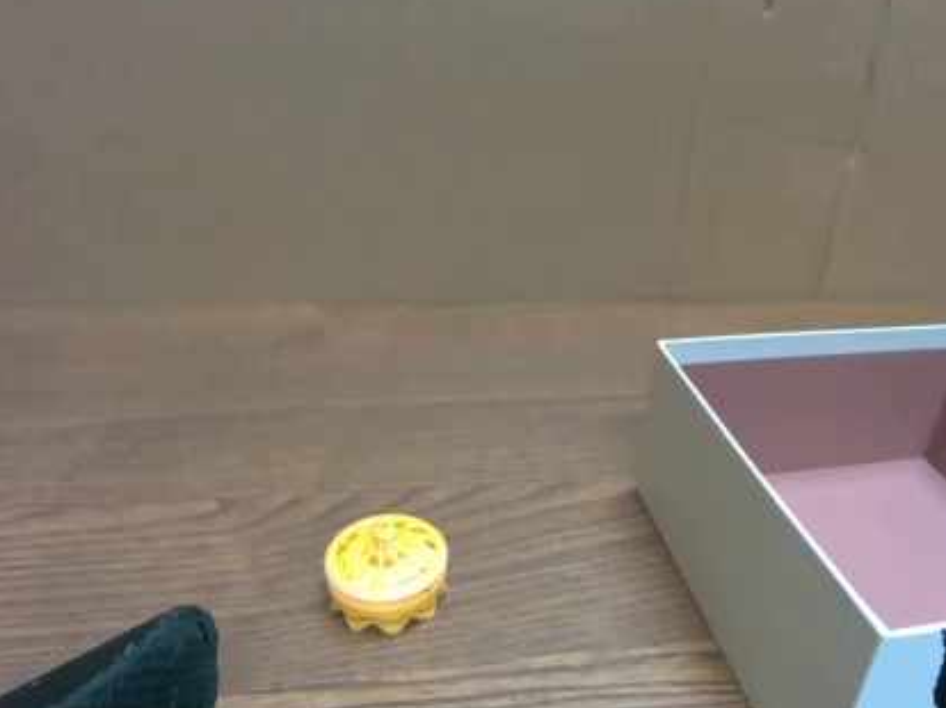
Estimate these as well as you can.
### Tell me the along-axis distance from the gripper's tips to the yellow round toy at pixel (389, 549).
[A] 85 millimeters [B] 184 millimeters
B

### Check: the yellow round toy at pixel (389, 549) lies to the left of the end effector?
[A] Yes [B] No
A

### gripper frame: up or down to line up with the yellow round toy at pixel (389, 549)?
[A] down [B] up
A

